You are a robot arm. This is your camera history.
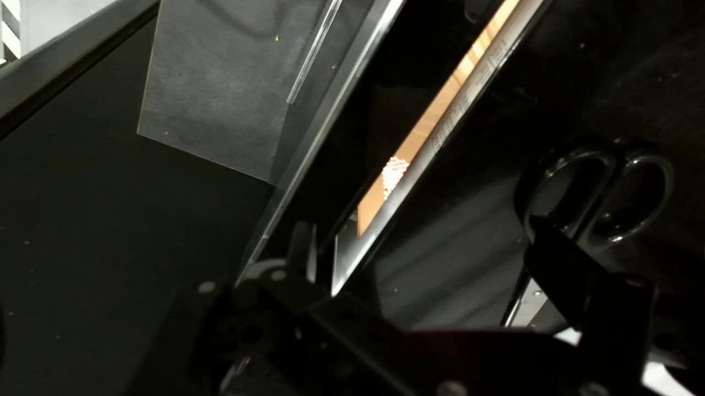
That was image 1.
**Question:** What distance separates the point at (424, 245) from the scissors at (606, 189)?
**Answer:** 82 millimetres

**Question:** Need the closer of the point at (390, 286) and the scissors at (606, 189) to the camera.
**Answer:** the scissors at (606, 189)

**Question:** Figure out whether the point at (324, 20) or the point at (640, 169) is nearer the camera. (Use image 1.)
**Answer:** the point at (640, 169)

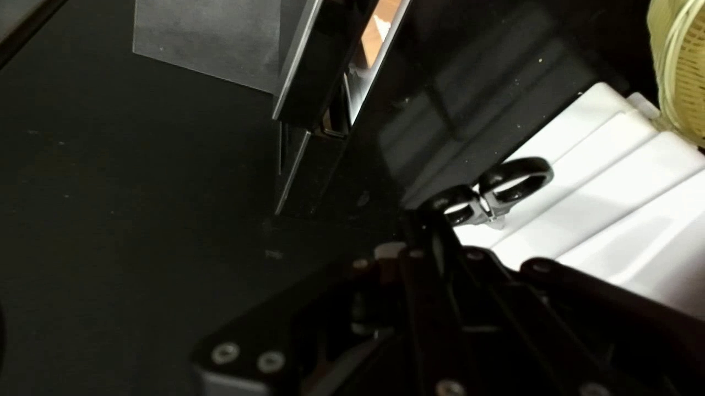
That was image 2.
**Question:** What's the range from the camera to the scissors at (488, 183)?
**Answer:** 153 millimetres

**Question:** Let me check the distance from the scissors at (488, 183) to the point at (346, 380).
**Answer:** 97 millimetres

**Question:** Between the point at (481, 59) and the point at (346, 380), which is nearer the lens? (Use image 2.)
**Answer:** the point at (346, 380)

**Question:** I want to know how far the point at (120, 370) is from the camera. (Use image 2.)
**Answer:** 287 millimetres

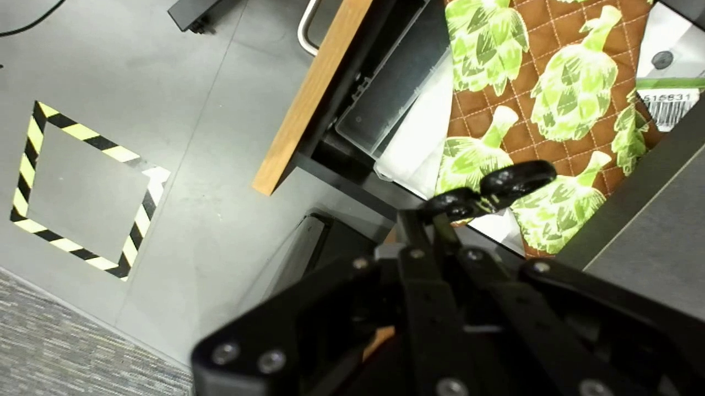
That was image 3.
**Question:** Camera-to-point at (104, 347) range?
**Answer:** 1562 millimetres

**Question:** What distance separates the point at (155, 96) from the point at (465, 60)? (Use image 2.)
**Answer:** 405 millimetres

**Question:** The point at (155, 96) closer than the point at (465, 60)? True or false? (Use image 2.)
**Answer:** false

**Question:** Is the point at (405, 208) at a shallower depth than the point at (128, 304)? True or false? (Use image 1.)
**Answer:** true

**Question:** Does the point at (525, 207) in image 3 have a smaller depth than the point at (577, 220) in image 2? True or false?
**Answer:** false

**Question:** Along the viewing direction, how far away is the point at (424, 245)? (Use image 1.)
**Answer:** 202 millimetres

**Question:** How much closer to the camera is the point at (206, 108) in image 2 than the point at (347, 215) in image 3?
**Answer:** 720 millimetres

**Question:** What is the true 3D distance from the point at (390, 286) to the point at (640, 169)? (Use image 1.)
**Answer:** 129 millimetres

